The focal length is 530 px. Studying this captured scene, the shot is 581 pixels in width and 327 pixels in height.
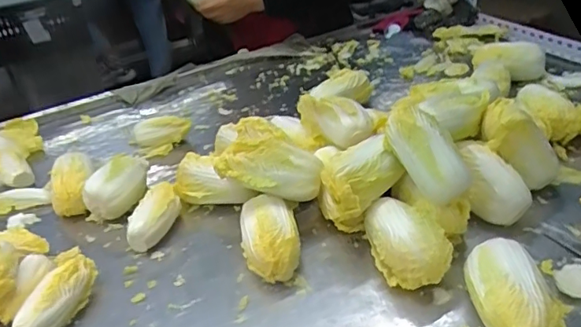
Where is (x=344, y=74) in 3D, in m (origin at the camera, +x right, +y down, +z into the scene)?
(0.103, -0.170, 1.000)

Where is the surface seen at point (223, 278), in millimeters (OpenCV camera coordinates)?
(-88, 152, 690)

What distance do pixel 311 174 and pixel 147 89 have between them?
0.61 meters

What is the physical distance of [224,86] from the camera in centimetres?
116.6

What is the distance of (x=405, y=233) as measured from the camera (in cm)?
62.1

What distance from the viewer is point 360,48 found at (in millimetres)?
1268

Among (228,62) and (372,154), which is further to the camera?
(228,62)

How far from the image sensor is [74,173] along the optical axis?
0.82 m

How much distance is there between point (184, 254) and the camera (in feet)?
2.44

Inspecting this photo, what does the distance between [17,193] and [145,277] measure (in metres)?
0.33

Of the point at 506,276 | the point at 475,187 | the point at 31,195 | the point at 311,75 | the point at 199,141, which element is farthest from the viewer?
the point at 311,75

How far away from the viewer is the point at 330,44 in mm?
1291

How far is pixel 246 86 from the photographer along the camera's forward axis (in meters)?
1.21

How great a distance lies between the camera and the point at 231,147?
0.73 meters

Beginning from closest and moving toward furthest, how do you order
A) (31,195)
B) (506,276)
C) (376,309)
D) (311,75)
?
1. (506,276)
2. (376,309)
3. (31,195)
4. (311,75)

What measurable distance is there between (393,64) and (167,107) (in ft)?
1.67

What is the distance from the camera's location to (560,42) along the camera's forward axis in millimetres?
1158

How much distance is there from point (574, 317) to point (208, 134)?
2.230ft

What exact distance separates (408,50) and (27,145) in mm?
856

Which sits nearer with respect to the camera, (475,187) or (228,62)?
(475,187)

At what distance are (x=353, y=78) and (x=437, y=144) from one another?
388 millimetres

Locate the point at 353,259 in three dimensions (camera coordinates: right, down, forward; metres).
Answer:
(0.084, 0.127, 0.694)

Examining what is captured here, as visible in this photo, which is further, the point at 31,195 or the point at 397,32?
the point at 397,32
